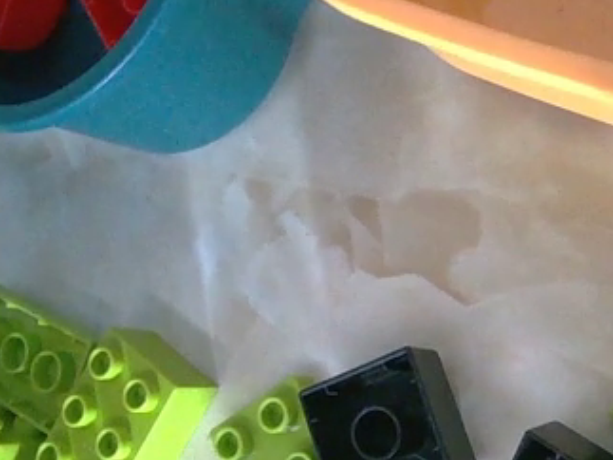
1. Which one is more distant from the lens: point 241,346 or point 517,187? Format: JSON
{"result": "point 241,346"}
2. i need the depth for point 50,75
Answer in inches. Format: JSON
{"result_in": 10.9}
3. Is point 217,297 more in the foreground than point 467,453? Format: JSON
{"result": false}
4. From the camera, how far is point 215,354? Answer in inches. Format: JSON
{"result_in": 8.9}
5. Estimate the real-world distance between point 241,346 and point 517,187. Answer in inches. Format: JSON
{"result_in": 3.6}
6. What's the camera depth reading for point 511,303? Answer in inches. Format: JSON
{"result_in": 7.2}
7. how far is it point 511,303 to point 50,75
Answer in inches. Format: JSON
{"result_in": 7.3}
